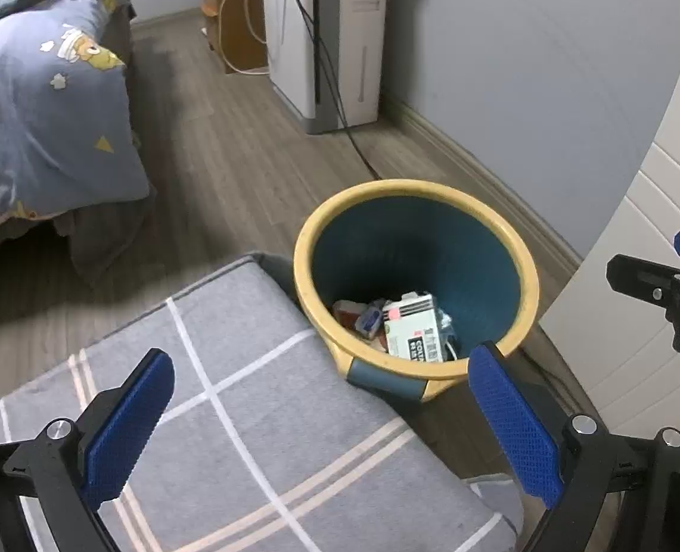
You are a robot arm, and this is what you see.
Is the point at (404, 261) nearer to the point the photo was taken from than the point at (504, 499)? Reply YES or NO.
NO

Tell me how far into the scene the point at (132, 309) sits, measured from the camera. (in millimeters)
617 mm

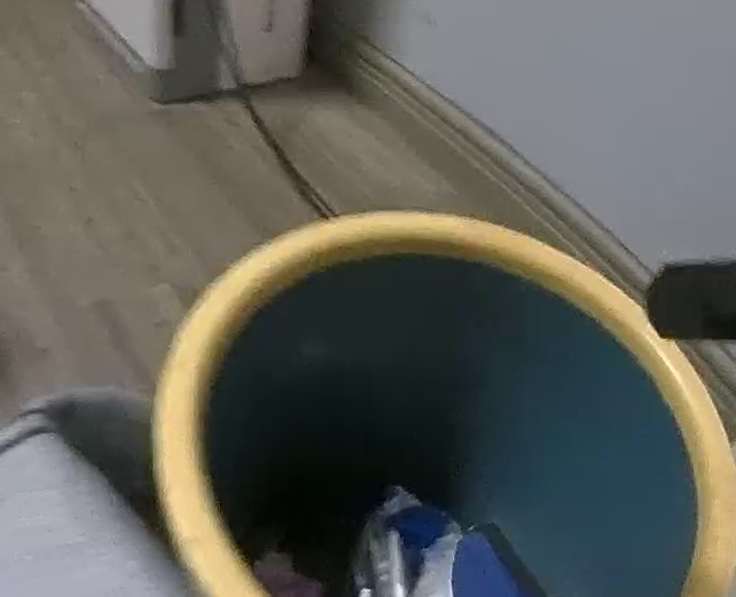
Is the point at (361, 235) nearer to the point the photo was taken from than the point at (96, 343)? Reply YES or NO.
YES

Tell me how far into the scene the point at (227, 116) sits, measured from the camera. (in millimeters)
897 mm

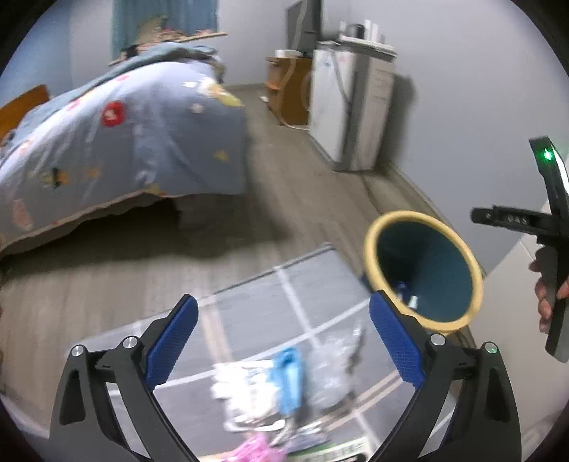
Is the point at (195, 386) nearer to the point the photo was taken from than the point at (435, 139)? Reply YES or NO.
YES

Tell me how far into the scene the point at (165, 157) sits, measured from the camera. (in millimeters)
457 mm

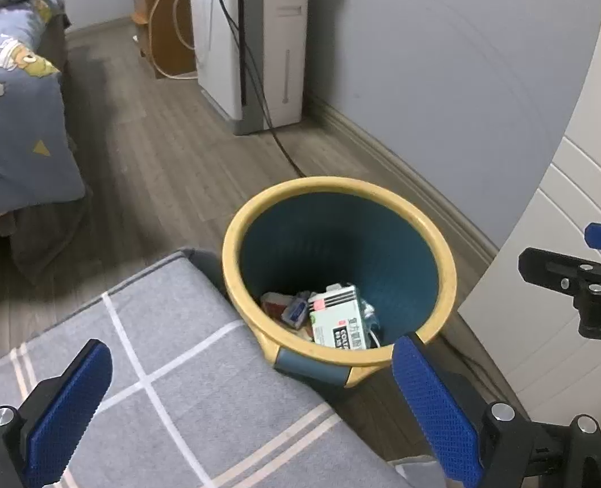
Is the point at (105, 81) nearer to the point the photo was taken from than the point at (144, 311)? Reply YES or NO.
NO

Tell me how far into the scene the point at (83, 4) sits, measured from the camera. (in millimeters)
1952 mm

